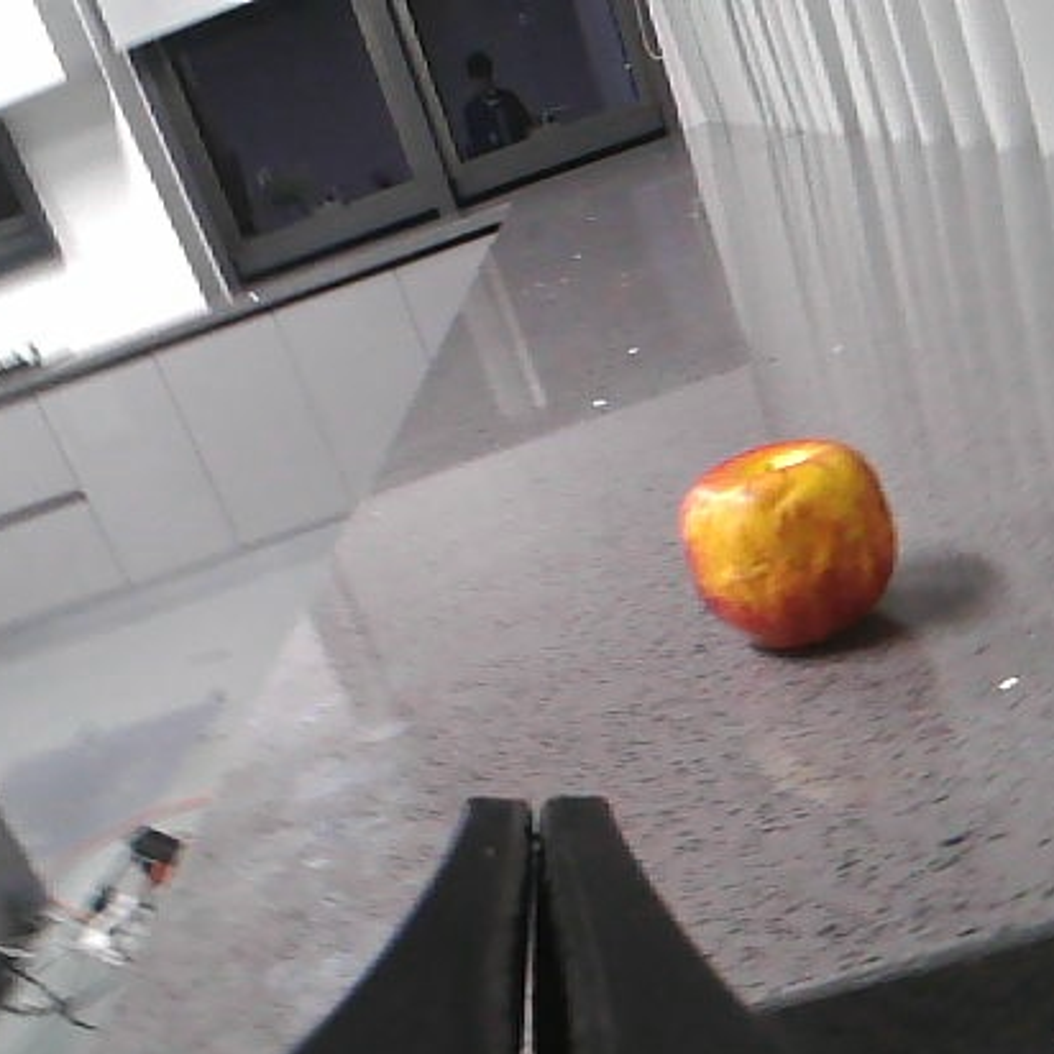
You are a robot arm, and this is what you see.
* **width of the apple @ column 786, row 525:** 67 mm
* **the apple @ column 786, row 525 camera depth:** 412 mm
